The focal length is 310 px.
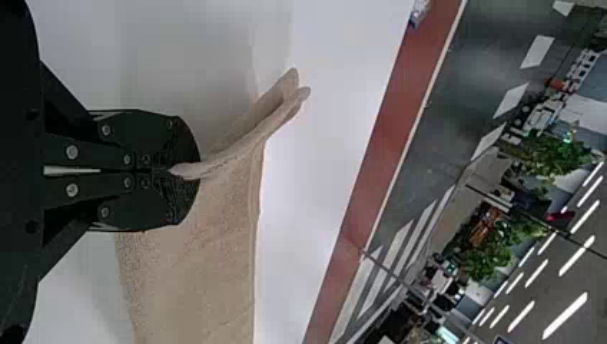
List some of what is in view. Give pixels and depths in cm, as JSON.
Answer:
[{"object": "towel", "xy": [208, 251], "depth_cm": 36.2}]

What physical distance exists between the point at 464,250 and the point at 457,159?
609.2 centimetres

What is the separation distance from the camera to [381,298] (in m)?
6.30

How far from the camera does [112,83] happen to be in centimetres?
21.0

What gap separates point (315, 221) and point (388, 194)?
3119 mm

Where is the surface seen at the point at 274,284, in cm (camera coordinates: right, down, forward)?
(-5.0, 19.5, 53.0)

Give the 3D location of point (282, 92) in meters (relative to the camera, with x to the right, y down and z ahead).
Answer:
(-0.021, -0.077, 0.307)

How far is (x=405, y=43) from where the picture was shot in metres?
2.21

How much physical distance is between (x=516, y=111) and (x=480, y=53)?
4.87 metres

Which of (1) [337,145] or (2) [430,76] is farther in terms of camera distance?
(2) [430,76]

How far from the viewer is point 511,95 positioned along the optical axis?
5969 millimetres

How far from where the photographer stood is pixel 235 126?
0.979 feet

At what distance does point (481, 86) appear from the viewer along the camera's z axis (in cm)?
414.6

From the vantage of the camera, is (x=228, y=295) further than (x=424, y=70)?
No

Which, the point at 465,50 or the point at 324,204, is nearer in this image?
the point at 324,204

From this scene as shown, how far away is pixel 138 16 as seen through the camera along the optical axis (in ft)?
0.66

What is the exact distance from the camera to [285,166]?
0.39 metres

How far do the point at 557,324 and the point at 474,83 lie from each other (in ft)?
15.44
